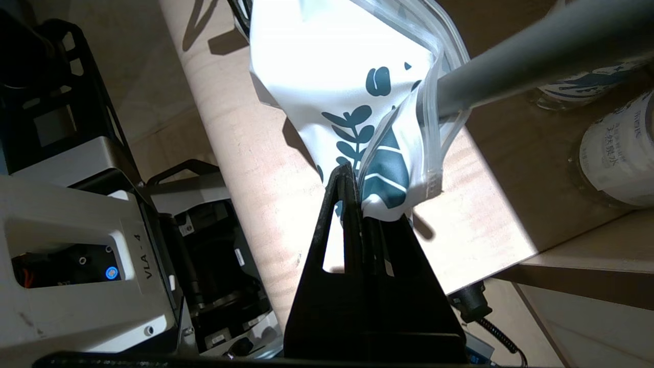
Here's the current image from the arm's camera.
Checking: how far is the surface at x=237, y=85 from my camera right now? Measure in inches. 12.3 in
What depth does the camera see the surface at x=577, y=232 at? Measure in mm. 255 mm
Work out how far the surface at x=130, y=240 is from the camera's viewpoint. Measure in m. 0.420 m
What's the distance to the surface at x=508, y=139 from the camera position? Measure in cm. 27.3 cm
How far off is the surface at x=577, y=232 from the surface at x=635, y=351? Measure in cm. 57.6 cm
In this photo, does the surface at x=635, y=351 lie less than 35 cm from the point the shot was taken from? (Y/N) N
